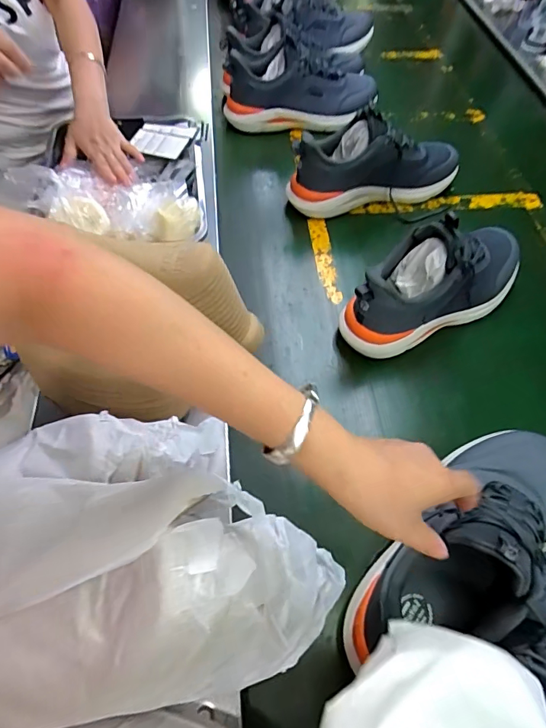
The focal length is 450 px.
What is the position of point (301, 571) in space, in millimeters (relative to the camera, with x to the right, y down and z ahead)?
(23, 169, 364)

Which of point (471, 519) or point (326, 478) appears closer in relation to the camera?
point (326, 478)

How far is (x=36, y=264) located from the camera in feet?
0.697

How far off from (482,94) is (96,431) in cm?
176.4

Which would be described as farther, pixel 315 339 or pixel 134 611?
pixel 315 339

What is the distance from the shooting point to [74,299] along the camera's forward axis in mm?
220

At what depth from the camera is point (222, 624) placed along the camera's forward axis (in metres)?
0.290

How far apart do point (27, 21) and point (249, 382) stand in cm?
90.4

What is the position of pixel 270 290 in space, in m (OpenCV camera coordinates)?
(-0.003, -0.117, 0.709)

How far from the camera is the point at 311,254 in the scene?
0.768 meters

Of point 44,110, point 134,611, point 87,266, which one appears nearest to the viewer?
point 87,266

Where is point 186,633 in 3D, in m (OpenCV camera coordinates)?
(-0.052, 0.164, 0.272)

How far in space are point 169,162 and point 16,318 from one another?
622 mm

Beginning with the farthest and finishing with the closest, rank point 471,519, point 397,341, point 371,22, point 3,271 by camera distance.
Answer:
point 371,22, point 397,341, point 471,519, point 3,271

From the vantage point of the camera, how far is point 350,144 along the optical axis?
2.513ft

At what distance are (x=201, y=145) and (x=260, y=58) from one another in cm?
30.4

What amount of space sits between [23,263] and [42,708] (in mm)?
266

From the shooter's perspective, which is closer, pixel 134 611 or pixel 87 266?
pixel 87 266

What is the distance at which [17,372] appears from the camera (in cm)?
63.4

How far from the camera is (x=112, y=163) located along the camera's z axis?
70.8cm

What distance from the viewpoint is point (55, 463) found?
367mm

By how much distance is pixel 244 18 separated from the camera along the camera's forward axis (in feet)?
3.356

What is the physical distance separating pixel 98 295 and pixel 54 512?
16.7cm
